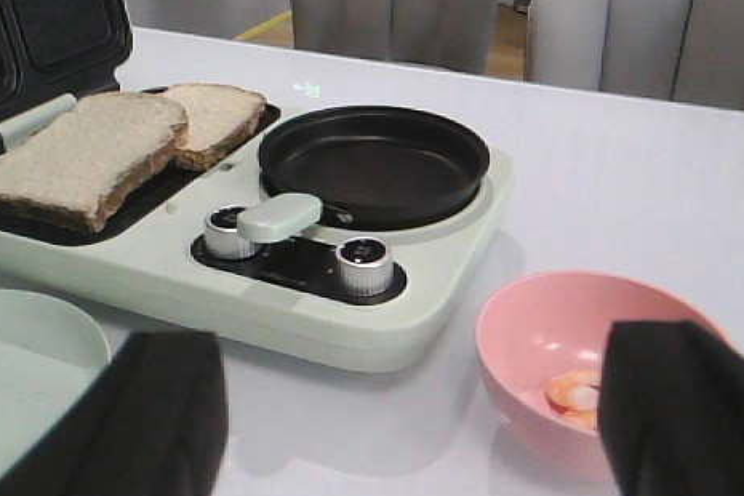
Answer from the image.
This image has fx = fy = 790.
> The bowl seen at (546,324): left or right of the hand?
Right, as far as I can tell.
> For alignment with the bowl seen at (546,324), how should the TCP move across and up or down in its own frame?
Move the gripper 8.1 cm right and 16.9 cm down.
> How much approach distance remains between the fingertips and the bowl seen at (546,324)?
It's 29.2 cm.
